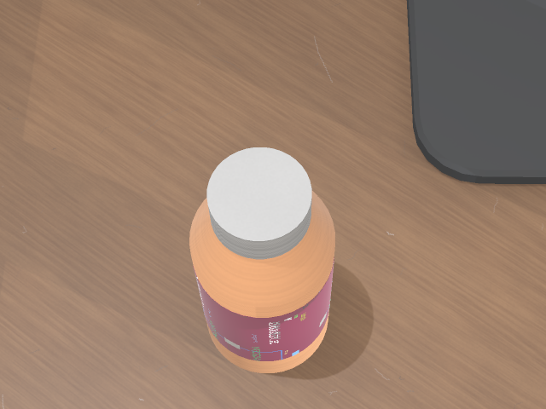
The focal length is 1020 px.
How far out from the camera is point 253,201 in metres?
0.289

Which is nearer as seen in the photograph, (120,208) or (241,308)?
(241,308)

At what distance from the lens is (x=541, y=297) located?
1.256ft

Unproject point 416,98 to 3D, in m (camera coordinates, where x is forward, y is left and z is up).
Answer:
(0.411, -0.058, 0.043)

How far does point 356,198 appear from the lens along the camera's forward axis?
402 millimetres

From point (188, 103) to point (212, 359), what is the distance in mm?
111

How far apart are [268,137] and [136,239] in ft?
0.224

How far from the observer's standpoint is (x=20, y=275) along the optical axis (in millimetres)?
390

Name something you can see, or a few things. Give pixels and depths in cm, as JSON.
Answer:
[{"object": "bottle", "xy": [264, 261], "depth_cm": 29.7}]

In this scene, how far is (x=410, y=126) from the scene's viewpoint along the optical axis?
41.6 centimetres

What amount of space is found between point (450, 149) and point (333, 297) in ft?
0.247

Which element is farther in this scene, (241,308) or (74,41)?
(74,41)

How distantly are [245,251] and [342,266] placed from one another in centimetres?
10.4

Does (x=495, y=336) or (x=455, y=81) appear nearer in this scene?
(x=495, y=336)

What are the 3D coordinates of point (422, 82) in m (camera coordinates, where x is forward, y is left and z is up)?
(0.414, -0.061, 0.050)

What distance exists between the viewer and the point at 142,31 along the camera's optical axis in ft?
1.441

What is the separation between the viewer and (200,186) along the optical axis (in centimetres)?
40.6

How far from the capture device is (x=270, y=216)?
287 mm
